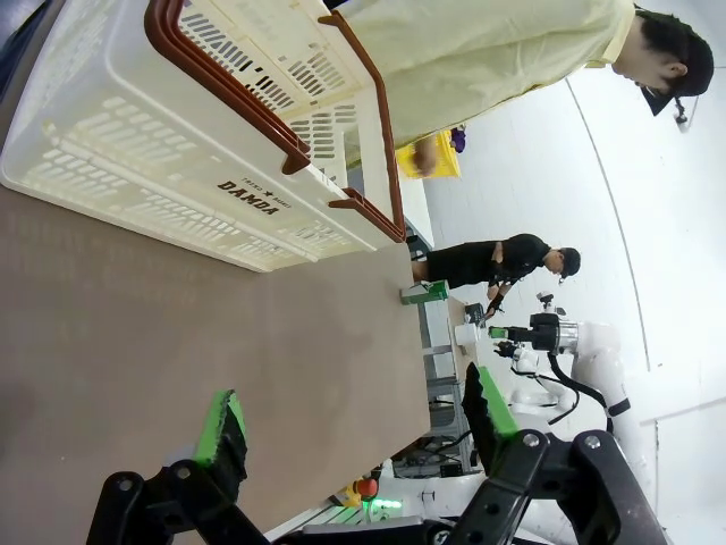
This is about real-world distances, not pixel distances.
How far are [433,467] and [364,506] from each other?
80.59 inches

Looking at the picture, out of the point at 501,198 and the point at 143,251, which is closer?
the point at 143,251

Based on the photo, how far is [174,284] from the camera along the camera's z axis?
1.319 ft

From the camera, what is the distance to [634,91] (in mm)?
3893

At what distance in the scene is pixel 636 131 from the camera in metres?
3.875

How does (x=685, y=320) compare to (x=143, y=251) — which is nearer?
(x=143, y=251)

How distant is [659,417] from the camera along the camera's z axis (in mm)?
3464

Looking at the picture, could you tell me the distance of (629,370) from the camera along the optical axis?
3.723 meters

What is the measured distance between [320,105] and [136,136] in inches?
15.28

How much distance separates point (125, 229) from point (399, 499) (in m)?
0.961

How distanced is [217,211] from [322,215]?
97 mm

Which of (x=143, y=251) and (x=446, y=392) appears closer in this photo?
(x=143, y=251)

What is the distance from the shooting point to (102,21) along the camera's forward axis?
18.0 cm

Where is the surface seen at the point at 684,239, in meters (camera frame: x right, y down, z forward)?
(3.593, -0.447, 3.574)

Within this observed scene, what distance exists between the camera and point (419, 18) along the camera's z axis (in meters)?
0.612

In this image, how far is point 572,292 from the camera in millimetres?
4107

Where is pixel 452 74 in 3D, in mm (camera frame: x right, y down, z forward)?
(172, -394, 712)
